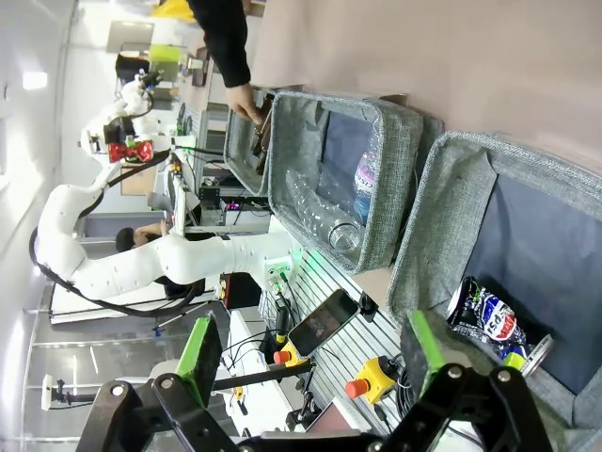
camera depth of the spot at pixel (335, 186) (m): 0.602
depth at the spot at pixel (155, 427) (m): 0.089
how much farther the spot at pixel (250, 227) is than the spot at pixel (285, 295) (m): 1.890
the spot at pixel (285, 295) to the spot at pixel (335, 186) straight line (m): 0.545
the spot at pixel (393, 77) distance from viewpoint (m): 0.467
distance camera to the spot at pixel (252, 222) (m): 2.918
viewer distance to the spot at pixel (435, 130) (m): 0.400
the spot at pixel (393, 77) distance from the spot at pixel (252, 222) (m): 2.518
